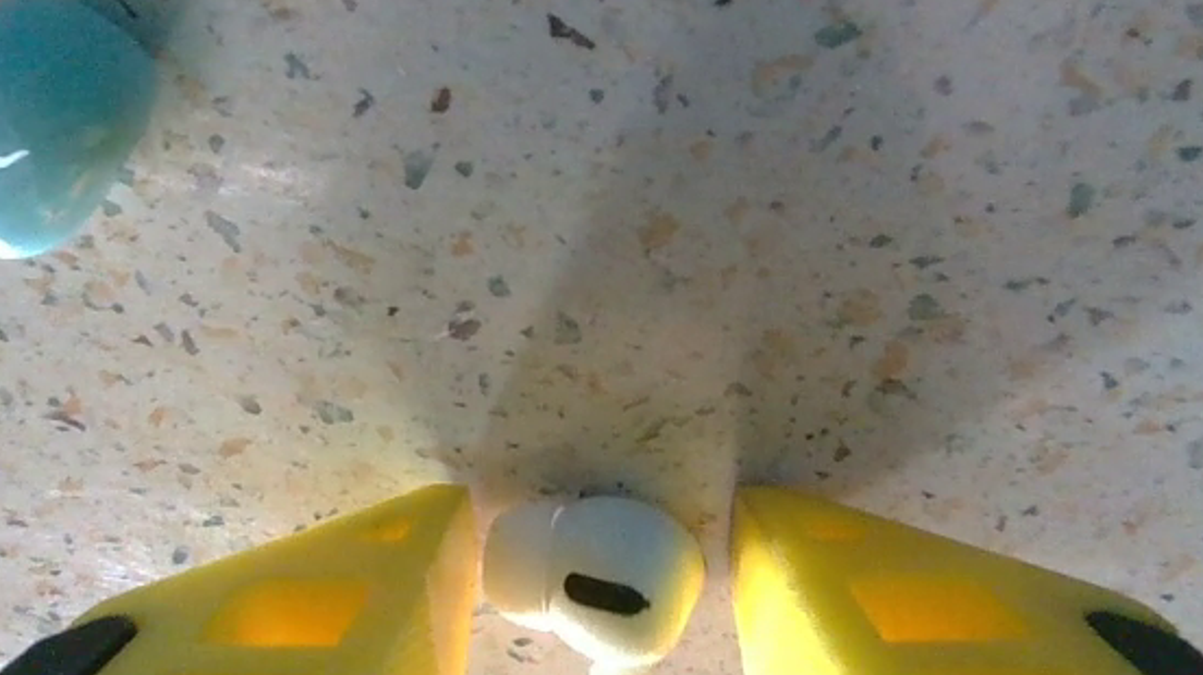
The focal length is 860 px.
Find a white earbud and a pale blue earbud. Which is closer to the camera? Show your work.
White earbud: pixel (591, 562), depth ≈ 8.4 cm
Pale blue earbud: pixel (9, 127), depth ≈ 6.2 cm
Depths: 6.2 < 8.4
Closer to the camera: pale blue earbud
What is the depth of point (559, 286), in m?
0.078
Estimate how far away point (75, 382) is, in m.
0.087
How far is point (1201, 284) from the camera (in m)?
0.075
